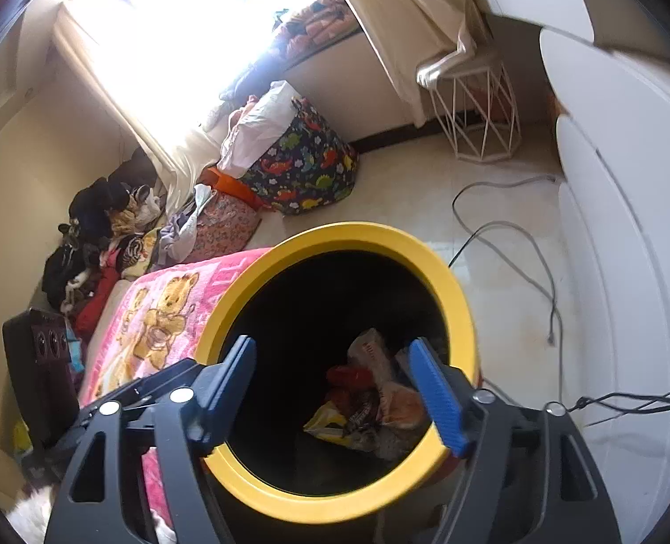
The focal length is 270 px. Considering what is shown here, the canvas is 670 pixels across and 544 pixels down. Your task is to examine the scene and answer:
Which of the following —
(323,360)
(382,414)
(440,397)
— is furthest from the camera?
(323,360)

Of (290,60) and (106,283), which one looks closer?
(290,60)

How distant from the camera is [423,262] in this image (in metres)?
0.210

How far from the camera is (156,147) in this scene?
4.568 ft

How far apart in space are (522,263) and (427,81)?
2.299 ft

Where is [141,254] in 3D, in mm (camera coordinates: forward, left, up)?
(1513, 1326, 120)

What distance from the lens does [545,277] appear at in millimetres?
586

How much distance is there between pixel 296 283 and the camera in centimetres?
31.5

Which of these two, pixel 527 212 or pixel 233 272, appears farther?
pixel 527 212

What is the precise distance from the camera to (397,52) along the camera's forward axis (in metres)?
0.796

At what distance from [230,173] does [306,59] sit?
70.0cm

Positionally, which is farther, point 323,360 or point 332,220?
point 332,220

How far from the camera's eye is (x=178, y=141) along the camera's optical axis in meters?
1.489

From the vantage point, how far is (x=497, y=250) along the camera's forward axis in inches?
28.48

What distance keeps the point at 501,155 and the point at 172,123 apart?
195.0 centimetres

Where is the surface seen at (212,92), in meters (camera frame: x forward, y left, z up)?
(1.622, 0.957, 1.413)

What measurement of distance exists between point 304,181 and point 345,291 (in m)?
0.994

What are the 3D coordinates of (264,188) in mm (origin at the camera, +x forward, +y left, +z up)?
(1262, 346, 414)

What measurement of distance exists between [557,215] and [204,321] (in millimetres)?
991

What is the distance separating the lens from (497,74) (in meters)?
0.642

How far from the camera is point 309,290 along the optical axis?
325mm

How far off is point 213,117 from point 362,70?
1034mm

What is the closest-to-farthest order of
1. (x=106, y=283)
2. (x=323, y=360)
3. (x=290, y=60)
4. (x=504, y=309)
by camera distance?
(x=323, y=360)
(x=504, y=309)
(x=290, y=60)
(x=106, y=283)
